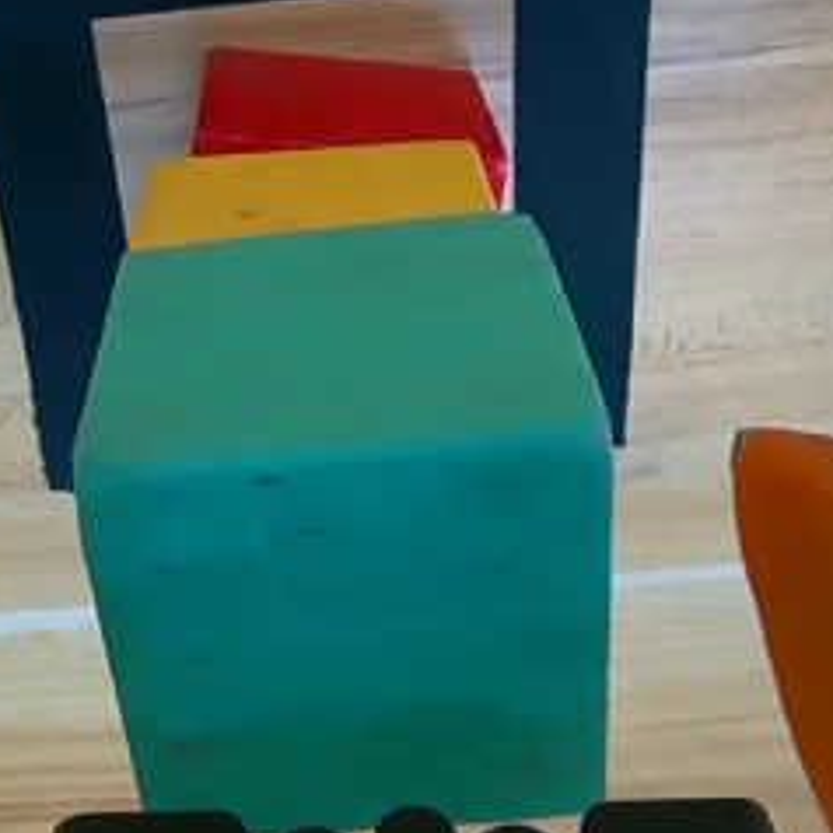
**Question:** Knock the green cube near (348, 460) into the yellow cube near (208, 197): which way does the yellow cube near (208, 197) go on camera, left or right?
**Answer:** Left

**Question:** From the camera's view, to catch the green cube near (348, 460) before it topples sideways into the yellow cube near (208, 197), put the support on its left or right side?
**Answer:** Left

